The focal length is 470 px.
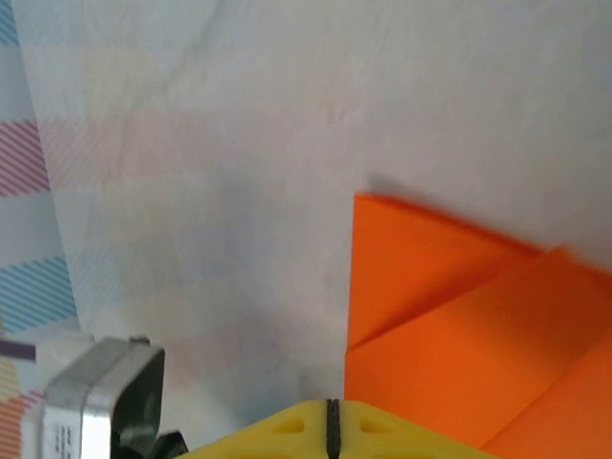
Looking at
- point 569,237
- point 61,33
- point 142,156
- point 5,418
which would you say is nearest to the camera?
point 569,237

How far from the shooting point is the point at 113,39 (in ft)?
0.978

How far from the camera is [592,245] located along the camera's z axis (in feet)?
0.318

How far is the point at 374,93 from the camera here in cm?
13.8

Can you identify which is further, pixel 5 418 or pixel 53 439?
pixel 5 418

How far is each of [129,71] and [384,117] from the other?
8.23 inches

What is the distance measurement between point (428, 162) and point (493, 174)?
0.065 feet

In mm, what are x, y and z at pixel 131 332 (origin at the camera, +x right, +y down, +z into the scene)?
(-150, 89, 409)

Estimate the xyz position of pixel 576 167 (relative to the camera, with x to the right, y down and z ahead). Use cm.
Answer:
(5.7, -1.3, 9.7)

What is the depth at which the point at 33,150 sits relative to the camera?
0.596 metres

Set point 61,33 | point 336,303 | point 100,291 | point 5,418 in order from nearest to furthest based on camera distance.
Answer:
1. point 336,303
2. point 61,33
3. point 100,291
4. point 5,418

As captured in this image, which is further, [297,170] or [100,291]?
[100,291]

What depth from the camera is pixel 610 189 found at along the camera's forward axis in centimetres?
9.2

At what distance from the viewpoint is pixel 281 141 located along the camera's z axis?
0.179 metres

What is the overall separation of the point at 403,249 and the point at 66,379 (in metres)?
0.112

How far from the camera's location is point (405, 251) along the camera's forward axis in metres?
0.135

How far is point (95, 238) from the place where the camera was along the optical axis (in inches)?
17.33

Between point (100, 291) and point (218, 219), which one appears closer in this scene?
point (218, 219)

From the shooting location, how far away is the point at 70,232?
52.8cm

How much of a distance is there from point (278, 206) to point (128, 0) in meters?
0.166

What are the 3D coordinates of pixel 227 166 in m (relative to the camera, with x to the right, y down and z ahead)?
(-0.035, -0.028, 0.215)

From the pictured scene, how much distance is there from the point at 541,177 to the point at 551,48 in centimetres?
2.7

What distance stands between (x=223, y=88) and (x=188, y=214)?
3.26 inches
